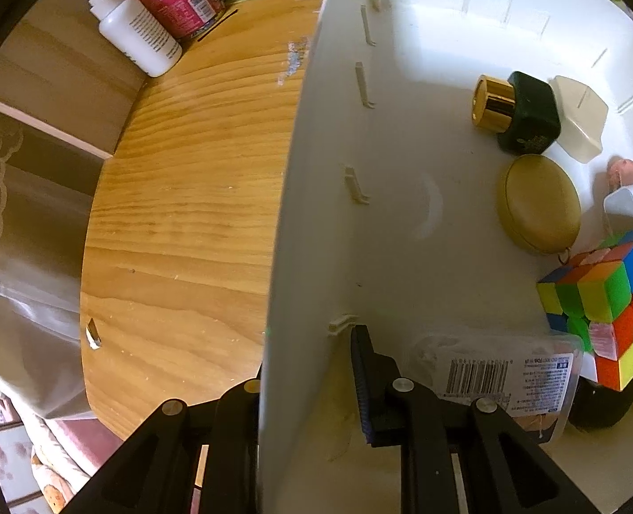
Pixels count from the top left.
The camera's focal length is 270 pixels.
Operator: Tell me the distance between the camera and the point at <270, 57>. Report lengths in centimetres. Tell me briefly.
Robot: Looks like 18.1 cm.
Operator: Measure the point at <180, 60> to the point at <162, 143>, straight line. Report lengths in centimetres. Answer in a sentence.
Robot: The distance is about 10.8 cm.
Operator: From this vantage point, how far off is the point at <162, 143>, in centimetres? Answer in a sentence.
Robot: The camera is 19.5 cm from the point at <162, 143>.
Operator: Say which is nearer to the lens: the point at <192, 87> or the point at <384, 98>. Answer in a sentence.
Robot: The point at <384, 98> is closer to the camera.
